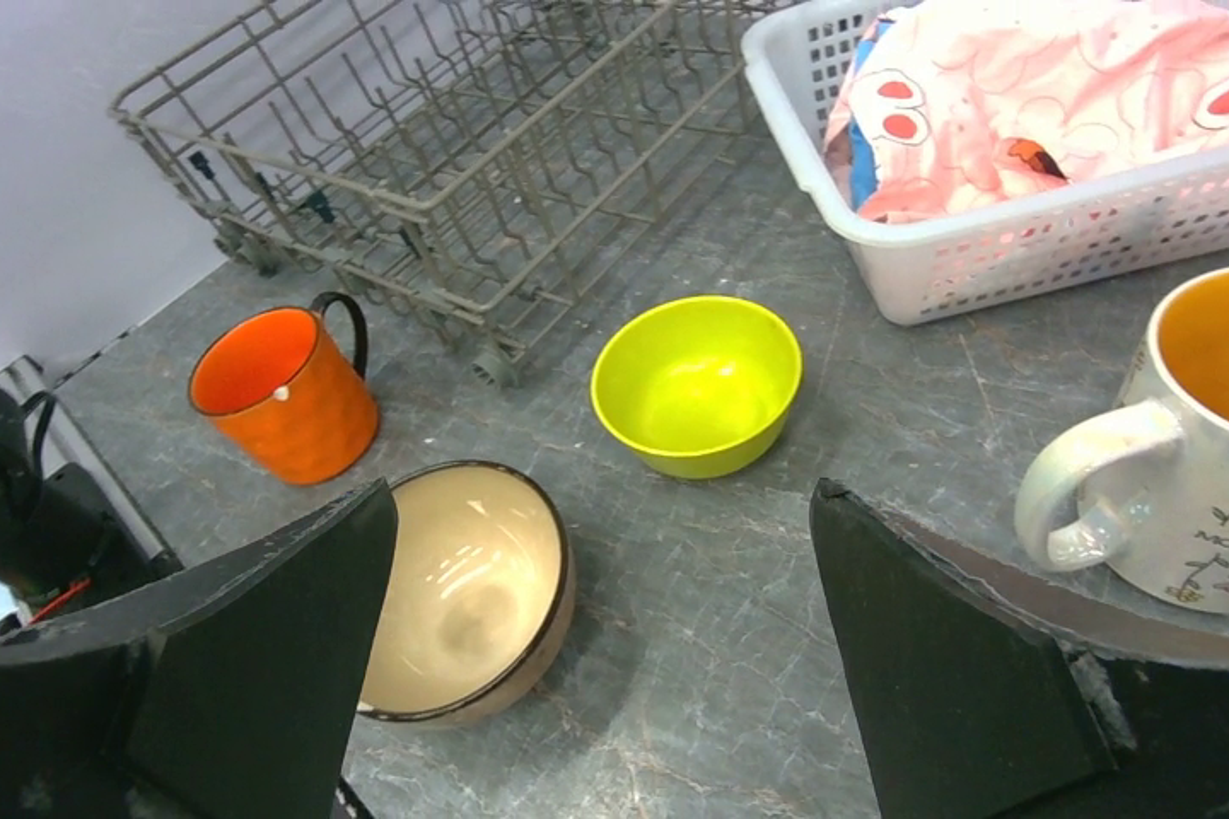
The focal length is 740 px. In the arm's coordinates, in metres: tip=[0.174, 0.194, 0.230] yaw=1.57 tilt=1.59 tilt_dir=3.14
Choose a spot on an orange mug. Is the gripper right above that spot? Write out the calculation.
Orange mug: at (279, 391)
Spot straight below the gripper: (738, 776)
Gap right in the image ≈ -0.231 m
Gap up in the image ≈ 0.197 m
Image right, in the arm's axes = (cos(yaw), sin(yaw)) = (cos(1.57), sin(1.57)) = (0.001, 1.000)
Image up, in the arm's axes = (-sin(yaw), cos(yaw)) = (-1.000, 0.001)
Move = gap right · image right + gap up · image up = -0.231 · (0.001, 1.000) + 0.197 · (-1.000, 0.001) = (-0.197, -0.231) m
New position = tip + move = (0.174, 0.194) + (-0.197, -0.231) = (-0.023, -0.037) m
Distance to move = √((-0.197)² + (-0.231)²) = 0.304 m
Lined up (within 0.02 m)? 0.304 ≥ 0.02, so no
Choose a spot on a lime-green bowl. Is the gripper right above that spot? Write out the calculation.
Lime-green bowl: at (700, 362)
Spot straight below the gripper: (738, 776)
Gap right in the image ≈ 0.004 m
Gap up in the image ≈ 0.226 m
Image right, in the arm's axes = (cos(yaw), sin(yaw)) = (cos(1.57), sin(1.57)) = (0.001, 1.000)
Image up, in the arm's axes = (-sin(yaw), cos(yaw)) = (-1.000, 0.001)
Move = gap right · image right + gap up · image up = 0.004 · (0.001, 1.000) + 0.226 · (-1.000, 0.001) = (-0.226, 0.004) m
New position = tip + move = (0.174, 0.194) + (-0.226, 0.004) = (-0.052, 0.198) m
Distance to move = √((-0.226)² + 0.004²) = 0.226 m
Lined up (within 0.02 m)? 0.226 ≥ 0.02, so no
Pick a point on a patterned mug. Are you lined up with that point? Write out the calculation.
Patterned mug: at (1199, 470)
Spot straight below the gripper: (738, 776)
Gap right in the image ≈ 0.176 m
Gap up in the image ≈ 0.063 m
Image right, in the arm's axes = (cos(yaw), sin(yaw)) = (cos(1.57), sin(1.57)) = (0.001, 1.000)
Image up, in the arm's axes = (-sin(yaw), cos(yaw)) = (-1.000, 0.001)
Move = gap right · image right + gap up · image up = 0.176 · (0.001, 1.000) + 0.063 · (-1.000, 0.001) = (-0.063, 0.176) m
New position = tip + move = (0.174, 0.194) + (-0.063, 0.176) = (0.111, 0.370) m
Distance to move = √((-0.063)² + 0.176²) = 0.187 m
Lined up (within 0.02 m)? 0.187 ≥ 0.02, so no
